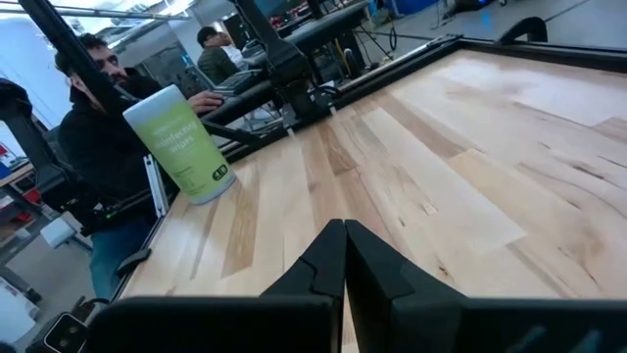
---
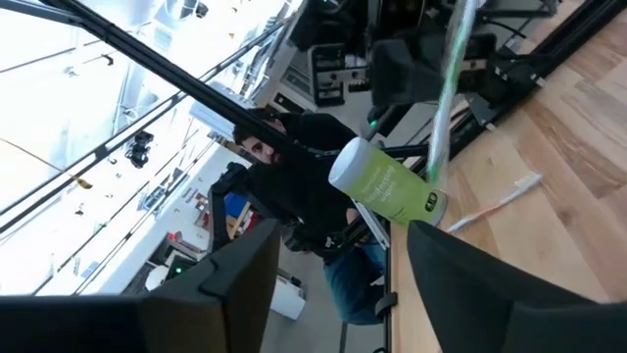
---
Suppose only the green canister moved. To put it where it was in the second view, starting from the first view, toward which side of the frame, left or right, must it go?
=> right
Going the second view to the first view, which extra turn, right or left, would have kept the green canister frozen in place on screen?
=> left
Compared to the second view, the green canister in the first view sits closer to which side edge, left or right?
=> left
